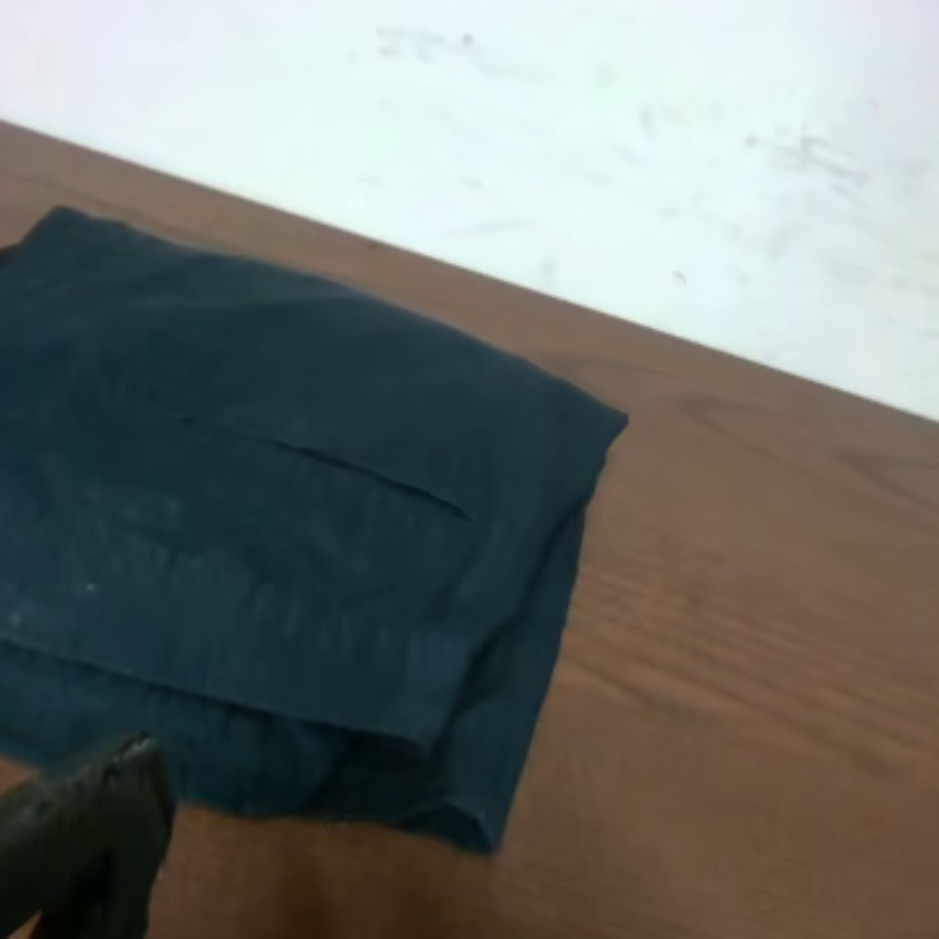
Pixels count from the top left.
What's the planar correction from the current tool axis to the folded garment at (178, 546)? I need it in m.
0.121m to the left, 0.064m down

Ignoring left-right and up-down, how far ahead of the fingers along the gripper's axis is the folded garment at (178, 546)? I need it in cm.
around 15.4cm

